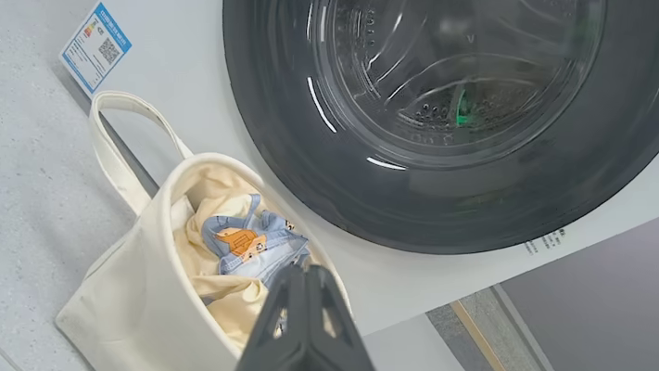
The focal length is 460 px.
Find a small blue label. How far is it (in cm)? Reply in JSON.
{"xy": [92, 55], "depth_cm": 63.3}
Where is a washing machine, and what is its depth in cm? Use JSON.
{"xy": [500, 75], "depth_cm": 50.5}
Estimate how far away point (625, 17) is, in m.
0.422
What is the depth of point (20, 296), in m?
0.497
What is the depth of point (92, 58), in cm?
63.6
